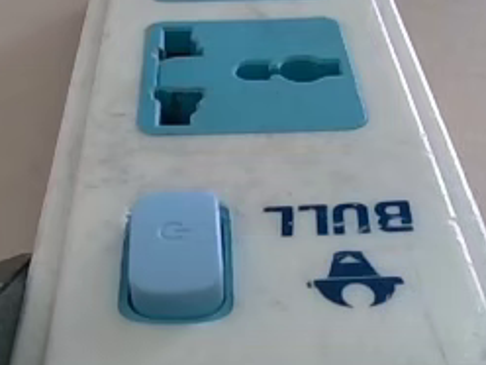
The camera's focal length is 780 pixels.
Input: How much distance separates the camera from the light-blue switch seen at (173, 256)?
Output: 86 millimeters.
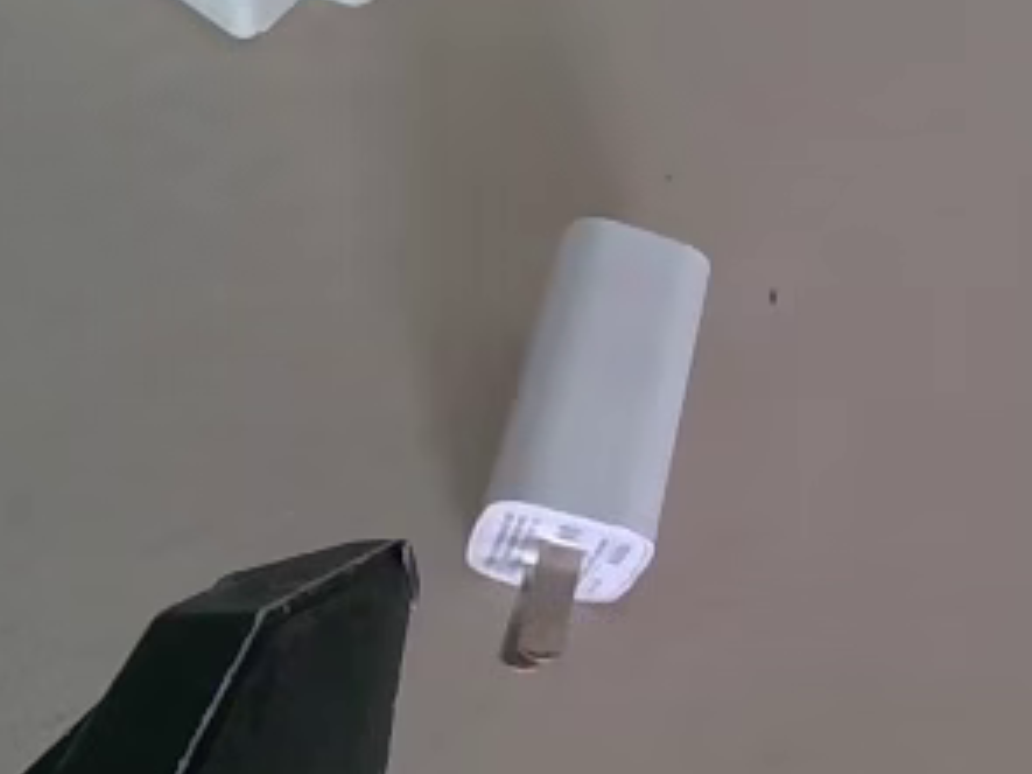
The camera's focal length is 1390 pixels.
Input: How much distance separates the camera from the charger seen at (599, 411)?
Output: 195 millimeters.
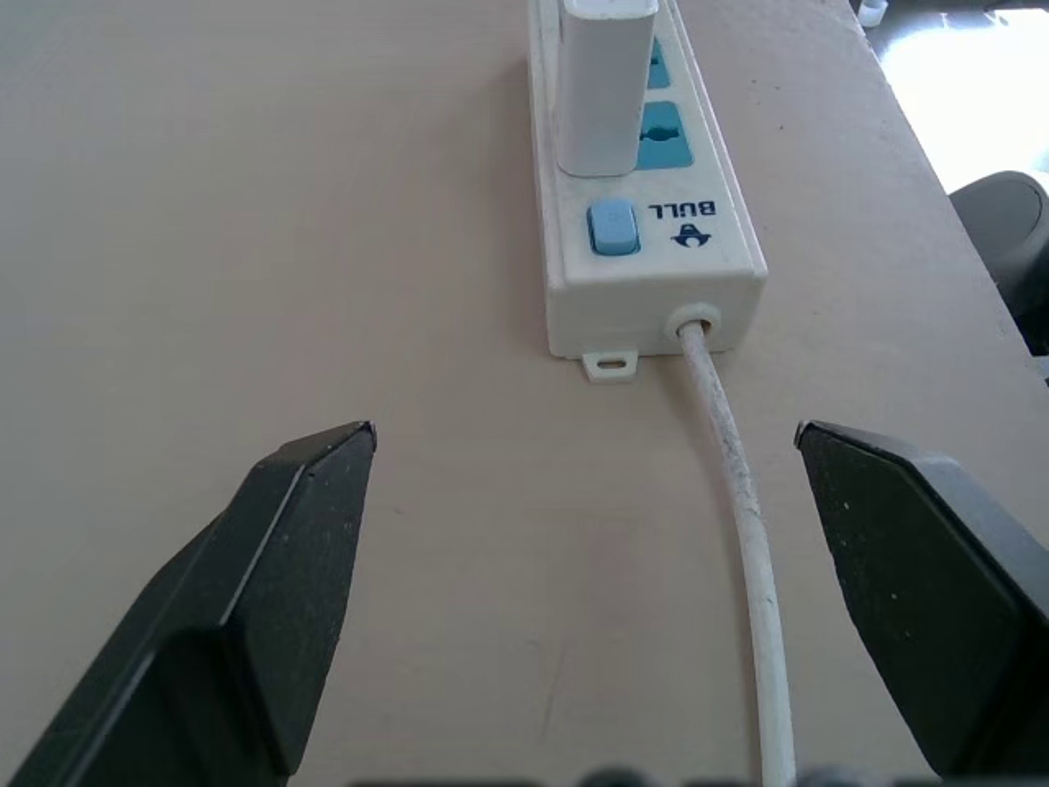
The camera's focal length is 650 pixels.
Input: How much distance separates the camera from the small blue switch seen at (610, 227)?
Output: 168 millimeters.
